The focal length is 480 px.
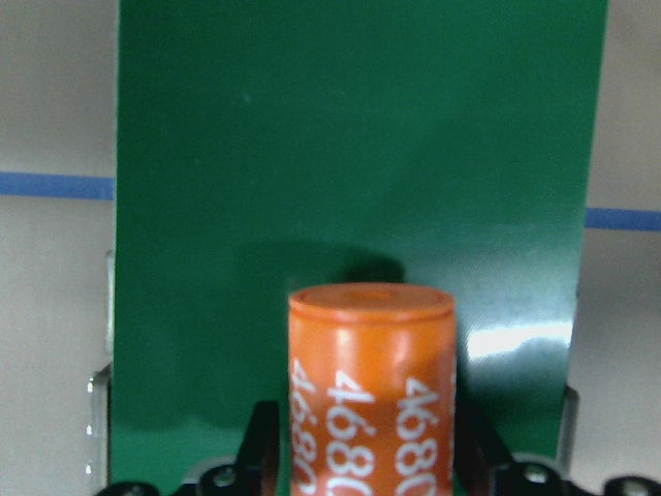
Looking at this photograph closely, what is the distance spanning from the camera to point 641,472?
25.2 centimetres

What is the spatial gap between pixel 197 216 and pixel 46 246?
11.1cm

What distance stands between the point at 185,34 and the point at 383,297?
0.311 ft

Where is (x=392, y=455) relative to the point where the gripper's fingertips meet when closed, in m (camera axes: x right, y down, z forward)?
(0.003, -0.005, -0.039)

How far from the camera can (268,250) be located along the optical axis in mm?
148

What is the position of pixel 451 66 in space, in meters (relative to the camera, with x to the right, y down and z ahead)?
(0.036, -0.055, 0.146)

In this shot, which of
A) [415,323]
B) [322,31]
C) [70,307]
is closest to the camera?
[415,323]

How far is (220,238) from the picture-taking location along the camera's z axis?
0.146 metres

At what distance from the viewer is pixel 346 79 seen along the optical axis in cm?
14.4

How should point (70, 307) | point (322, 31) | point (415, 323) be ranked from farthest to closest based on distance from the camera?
1. point (70, 307)
2. point (322, 31)
3. point (415, 323)

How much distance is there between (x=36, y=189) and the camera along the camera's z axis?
209mm

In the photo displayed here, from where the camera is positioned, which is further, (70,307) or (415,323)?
(70,307)

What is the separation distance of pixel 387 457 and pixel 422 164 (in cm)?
8.5

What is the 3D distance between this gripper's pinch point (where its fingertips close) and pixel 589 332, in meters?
0.142

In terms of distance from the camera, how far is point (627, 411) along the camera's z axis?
0.247m

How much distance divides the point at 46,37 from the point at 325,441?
0.201 metres

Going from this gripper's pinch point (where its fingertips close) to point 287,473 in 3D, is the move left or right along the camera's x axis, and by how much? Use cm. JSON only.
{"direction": "left", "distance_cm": 2.7}

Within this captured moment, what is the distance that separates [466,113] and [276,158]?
0.060m

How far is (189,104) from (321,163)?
4.2cm

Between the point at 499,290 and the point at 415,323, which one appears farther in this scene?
the point at 499,290

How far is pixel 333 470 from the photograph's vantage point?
124mm

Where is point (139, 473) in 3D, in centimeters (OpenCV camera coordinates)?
(-6.2, 7.2, 15.2)

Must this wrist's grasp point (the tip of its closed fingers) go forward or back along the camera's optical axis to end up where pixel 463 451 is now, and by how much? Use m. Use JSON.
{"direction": "back", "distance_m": 0.020}

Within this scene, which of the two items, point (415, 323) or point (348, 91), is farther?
point (348, 91)

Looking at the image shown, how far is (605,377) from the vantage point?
9.61 inches

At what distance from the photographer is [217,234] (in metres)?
0.146

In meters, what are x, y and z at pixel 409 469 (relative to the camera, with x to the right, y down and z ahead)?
(0.019, 0.058, 0.124)
